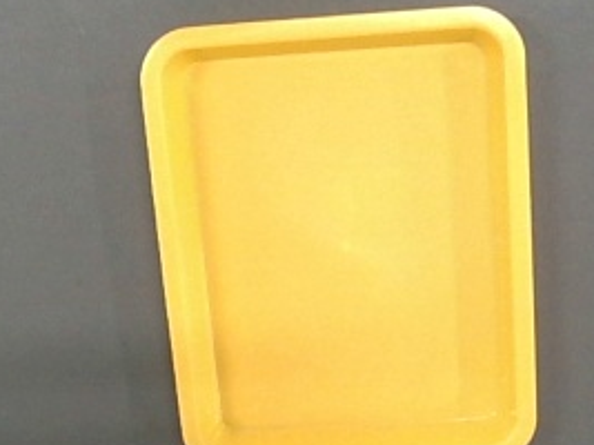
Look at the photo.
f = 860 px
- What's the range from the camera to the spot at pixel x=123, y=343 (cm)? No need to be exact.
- 68cm
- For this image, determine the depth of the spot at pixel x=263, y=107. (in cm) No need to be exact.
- 63cm
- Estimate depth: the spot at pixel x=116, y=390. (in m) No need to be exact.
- 0.69m
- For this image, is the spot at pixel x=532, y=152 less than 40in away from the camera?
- yes
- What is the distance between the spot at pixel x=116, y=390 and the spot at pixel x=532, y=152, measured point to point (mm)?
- 369mm
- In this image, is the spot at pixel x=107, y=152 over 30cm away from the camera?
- yes
